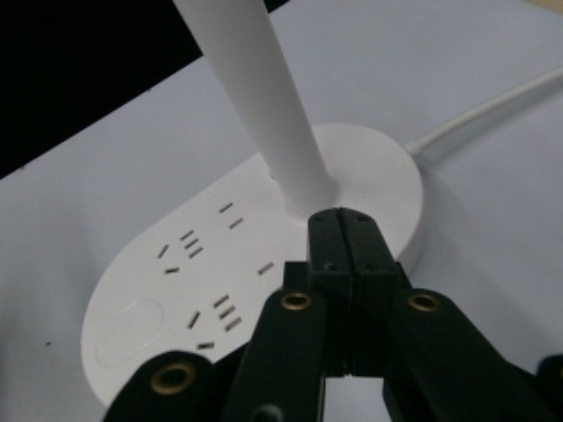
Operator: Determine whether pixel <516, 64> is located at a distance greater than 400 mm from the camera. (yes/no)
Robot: no
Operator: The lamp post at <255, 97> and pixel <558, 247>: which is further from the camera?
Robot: Pixel <558, 247>, it's more distant.
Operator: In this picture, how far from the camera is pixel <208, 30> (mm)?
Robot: Pixel <208, 30> sits about 105 mm away.
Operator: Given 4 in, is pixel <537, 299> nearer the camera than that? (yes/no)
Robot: no
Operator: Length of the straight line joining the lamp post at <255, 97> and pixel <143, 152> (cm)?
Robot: Around 20.4 cm.
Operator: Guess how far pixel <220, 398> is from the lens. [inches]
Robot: I'd say 2.3 in.
